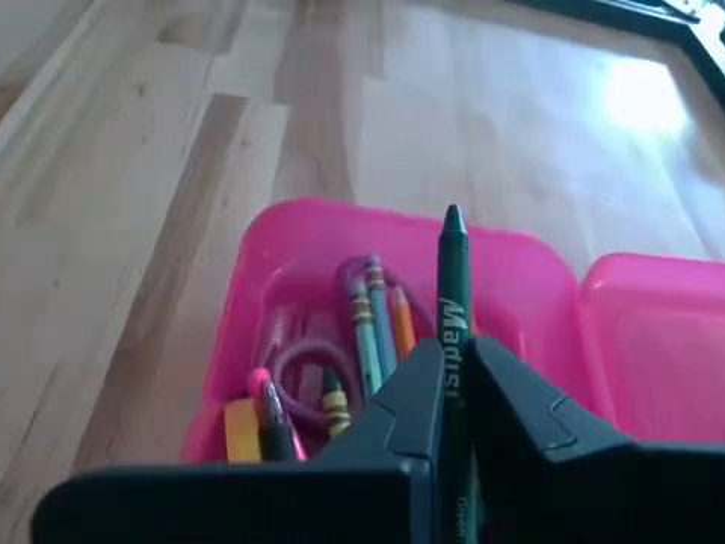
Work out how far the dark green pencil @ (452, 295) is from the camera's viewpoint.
101 millimetres
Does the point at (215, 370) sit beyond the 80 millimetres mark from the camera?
yes
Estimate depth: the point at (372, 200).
265 millimetres
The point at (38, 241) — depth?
216 millimetres
